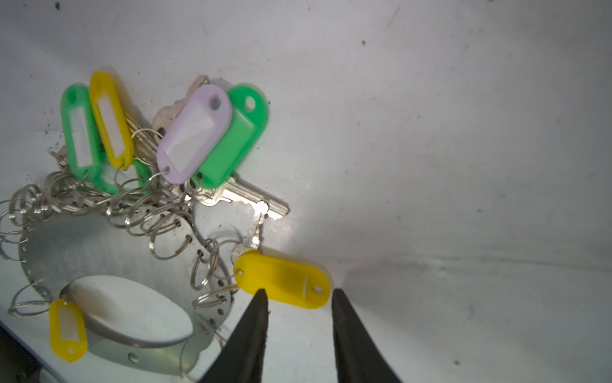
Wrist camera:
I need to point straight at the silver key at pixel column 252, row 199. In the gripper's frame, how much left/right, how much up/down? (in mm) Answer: The gripper should go 21 mm left and 35 mm up.
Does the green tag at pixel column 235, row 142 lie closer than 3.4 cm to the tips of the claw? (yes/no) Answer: No.
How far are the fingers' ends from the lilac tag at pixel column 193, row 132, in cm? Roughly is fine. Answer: I estimate 8 cm.
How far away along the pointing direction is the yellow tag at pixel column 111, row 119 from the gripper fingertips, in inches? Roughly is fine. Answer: Still 2 in.
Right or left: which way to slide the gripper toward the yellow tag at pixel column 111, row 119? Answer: It's left for the yellow tag at pixel column 111, row 119.
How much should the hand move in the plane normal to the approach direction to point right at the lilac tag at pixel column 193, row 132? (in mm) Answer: Aligning the claw with the lilac tag at pixel column 193, row 132 in gripper coordinates takes 45 mm left and 62 mm up.
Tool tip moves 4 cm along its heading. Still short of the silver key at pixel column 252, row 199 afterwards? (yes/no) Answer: No.
